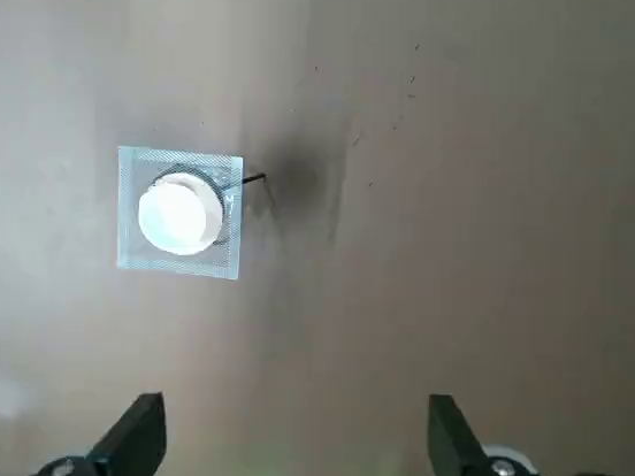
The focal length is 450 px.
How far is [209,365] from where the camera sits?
62.6 cm

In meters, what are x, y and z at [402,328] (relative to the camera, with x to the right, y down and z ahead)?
(0.115, 0.123, 0.601)

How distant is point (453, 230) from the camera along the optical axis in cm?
57.2

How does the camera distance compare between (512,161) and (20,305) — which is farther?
(20,305)

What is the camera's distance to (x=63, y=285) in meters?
0.614

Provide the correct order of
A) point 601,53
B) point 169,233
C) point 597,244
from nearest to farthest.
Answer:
point 169,233
point 601,53
point 597,244

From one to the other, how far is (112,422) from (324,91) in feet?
1.832

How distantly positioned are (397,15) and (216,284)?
406 millimetres

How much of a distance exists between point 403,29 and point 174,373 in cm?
54.6

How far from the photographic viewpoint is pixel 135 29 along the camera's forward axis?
0.544 m

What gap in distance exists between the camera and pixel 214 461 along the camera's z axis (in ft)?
2.156

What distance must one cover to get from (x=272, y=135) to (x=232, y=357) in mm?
308

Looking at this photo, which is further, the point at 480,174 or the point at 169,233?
the point at 480,174

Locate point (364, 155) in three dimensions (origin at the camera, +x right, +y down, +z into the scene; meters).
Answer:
(0.059, -0.103, 0.559)

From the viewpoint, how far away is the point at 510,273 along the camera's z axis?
0.579 meters

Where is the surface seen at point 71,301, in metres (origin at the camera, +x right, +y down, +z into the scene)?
(-0.340, 0.089, 0.618)

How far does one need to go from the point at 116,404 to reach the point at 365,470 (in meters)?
0.376

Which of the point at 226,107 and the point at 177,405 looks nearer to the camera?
the point at 226,107

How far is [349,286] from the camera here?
594mm

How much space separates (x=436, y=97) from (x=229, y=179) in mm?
276

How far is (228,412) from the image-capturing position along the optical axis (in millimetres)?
640

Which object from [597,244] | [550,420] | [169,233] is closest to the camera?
[169,233]

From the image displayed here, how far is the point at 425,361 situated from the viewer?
2.000 feet
